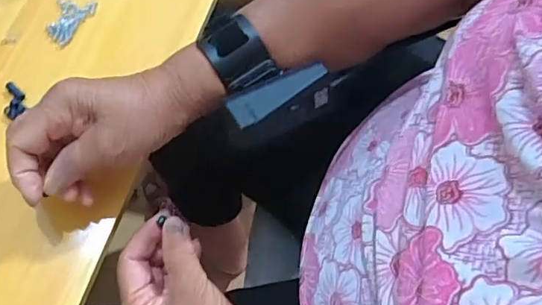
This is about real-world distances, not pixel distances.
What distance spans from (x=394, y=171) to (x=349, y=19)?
0.103 meters

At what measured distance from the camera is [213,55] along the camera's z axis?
1.075 ft

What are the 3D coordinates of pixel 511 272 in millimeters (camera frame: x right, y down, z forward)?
(96, 50, 224)

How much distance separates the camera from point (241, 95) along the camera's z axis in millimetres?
316

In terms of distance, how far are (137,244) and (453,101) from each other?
8.54 inches

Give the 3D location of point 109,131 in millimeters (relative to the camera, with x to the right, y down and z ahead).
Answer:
(-105, -13, 309)

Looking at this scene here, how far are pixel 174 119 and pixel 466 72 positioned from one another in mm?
169

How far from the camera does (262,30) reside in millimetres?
334

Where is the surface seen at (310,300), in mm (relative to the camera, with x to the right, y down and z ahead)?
(25, 102, 348)

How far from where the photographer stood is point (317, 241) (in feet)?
1.177

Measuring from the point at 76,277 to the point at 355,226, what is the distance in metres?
0.197

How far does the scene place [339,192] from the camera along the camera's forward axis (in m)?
0.365

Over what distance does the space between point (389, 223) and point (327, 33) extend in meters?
0.128

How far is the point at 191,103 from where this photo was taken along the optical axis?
1.075 ft

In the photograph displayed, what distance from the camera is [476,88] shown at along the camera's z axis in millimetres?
261

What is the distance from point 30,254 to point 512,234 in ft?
0.986

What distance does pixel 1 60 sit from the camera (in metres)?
0.407

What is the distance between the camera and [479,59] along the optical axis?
0.263 metres
